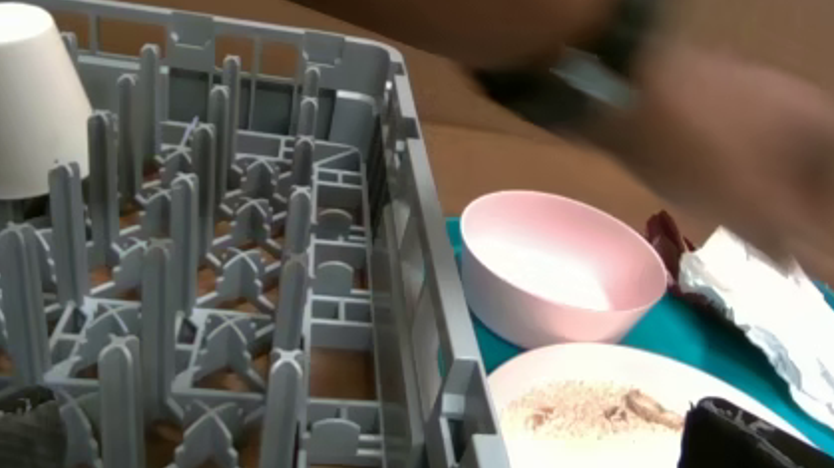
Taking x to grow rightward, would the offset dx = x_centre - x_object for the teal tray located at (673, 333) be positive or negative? negative
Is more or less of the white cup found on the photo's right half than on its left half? less
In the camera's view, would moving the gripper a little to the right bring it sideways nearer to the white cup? no
